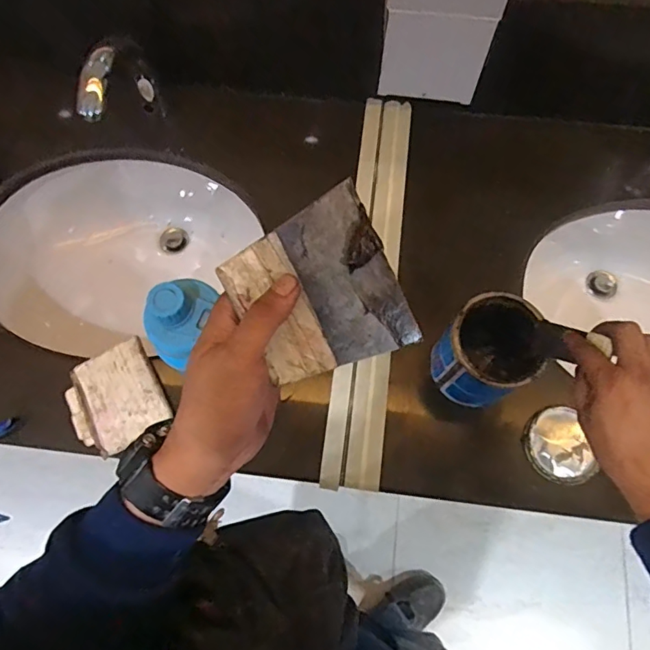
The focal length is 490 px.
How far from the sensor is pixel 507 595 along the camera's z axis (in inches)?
52.33

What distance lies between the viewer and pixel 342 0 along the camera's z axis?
79.0 cm

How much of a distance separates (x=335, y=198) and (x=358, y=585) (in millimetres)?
1251

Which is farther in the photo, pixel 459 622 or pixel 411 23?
pixel 459 622

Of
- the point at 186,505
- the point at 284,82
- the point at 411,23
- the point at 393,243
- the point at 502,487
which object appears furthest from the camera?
the point at 284,82

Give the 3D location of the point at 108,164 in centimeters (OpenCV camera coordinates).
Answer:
(-36.3, -26.8, 82.4)

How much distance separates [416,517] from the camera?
1364mm

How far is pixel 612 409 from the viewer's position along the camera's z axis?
1.320 feet

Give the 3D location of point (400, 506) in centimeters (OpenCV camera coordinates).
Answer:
(21.0, 50.4, 136.4)

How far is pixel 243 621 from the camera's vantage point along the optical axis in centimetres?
31.7

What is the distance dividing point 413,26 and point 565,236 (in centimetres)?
51.1

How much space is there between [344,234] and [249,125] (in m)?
0.666

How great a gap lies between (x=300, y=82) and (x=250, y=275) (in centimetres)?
67.5

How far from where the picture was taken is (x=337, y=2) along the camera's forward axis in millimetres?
792

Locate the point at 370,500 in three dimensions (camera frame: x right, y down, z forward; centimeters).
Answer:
(12.7, 48.7, 136.7)

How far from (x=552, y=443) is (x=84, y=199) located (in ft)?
2.657

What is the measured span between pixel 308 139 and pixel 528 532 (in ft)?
3.907

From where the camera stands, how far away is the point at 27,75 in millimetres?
744

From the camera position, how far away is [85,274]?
858 millimetres

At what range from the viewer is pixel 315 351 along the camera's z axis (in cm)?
31.2

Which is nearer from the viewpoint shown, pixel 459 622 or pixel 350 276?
pixel 350 276

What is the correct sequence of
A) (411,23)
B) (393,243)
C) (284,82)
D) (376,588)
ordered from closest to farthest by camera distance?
(411,23)
(393,243)
(284,82)
(376,588)

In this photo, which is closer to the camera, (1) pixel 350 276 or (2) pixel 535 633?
(1) pixel 350 276
